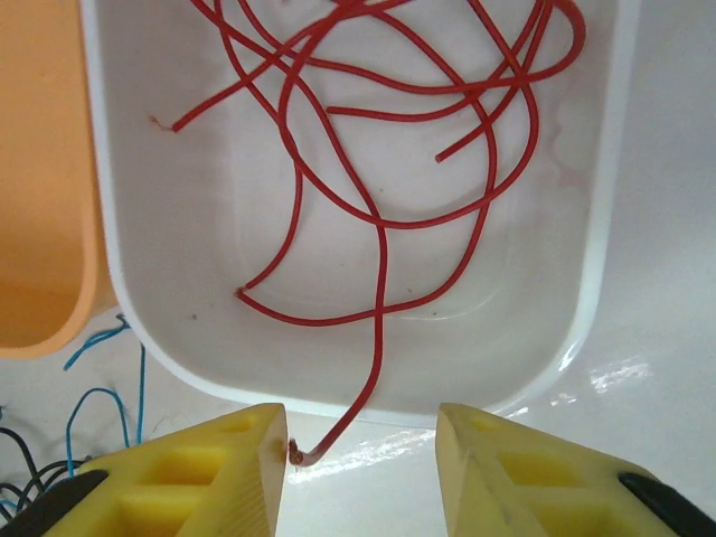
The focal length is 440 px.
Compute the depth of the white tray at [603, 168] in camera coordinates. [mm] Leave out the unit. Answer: 116
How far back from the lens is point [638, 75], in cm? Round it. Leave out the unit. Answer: 16
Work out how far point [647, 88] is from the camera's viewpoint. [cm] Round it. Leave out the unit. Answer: 16
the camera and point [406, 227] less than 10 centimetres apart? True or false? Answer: false
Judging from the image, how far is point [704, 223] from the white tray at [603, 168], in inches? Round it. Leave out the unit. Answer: 3
